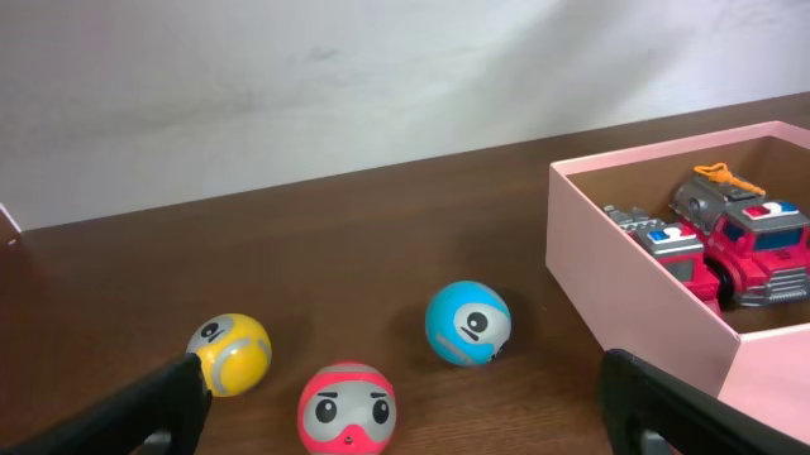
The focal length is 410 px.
Which horizontal direction in the camera image points from the truck at (749, 228) toward the blue ball at (468, 321): left or right?
(A) left (B) right
Answer: A
If you stood in front of the camera looking at it, would the box at (646, 316) be on your left?
(A) yes (B) no
Answer: A
If you rotated the image a half turn, which side of the blue ball at (468, 321) would the truck at (749, 228) be on, right or left?
(A) right (B) left
Answer: B
Laying a cloth over one half of the frame, left or right, which half leaves the part of the box at (646, 316) covered?
(A) left (B) right
Answer: B
